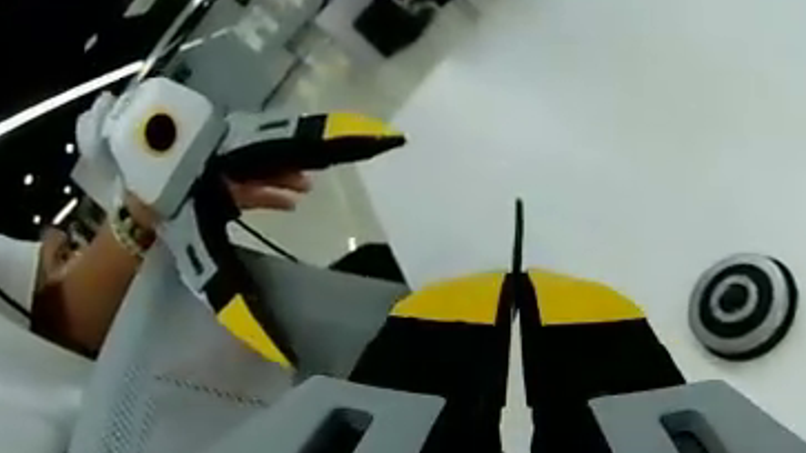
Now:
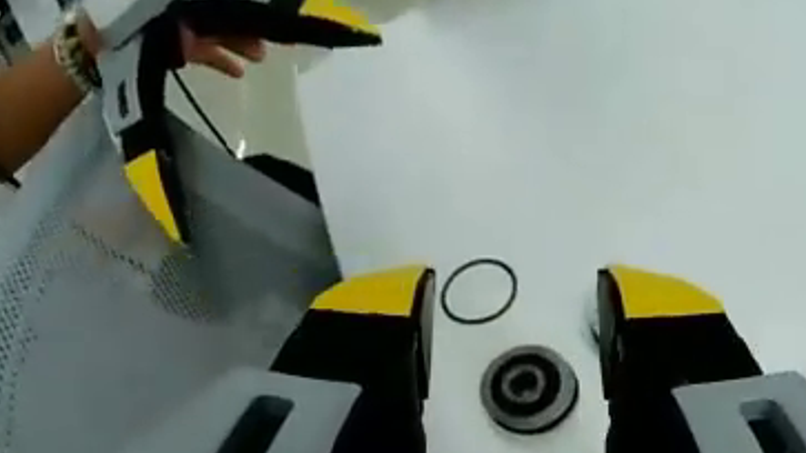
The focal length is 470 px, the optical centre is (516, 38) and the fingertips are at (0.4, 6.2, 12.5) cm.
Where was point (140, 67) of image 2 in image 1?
[200, 227]
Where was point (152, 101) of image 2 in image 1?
[221, 252]
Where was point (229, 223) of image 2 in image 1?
[332, 332]
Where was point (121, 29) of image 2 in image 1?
[170, 199]
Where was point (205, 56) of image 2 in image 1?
[255, 200]
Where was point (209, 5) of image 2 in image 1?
[242, 154]
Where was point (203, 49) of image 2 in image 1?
[251, 194]
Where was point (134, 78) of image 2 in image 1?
[198, 238]
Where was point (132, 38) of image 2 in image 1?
[184, 204]
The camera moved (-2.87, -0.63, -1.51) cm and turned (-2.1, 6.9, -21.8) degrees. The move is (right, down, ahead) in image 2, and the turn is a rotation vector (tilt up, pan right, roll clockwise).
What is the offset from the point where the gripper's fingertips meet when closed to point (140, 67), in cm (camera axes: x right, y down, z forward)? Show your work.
Same point in image 1: (200, 227)
Lens distortion: too large to triangulate
Estimated depth: about 18.9 cm
Right of the camera: about -19.7 cm
Down from the camera: about 1.5 cm
From the fingertips = (right, down, depth) - fingertips = (-19.7, 1.5, 18.9) - (0.4, 6.2, 12.5) = (-20.1, -4.7, 6.4) cm
Is that point where the fingertips would close? no
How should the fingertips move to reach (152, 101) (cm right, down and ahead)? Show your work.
Same point in image 1: (221, 252)
Lens distortion: too large to triangulate
Estimated depth: about 18.8 cm
Right of the camera: about -18.8 cm
Down from the camera: about 3.2 cm
From the fingertips = (right, down, depth) - fingertips = (-18.8, 3.2, 18.8) - (0.4, 6.2, 12.5) = (-19.2, -3.0, 6.3) cm
Is that point where the fingertips would close? no
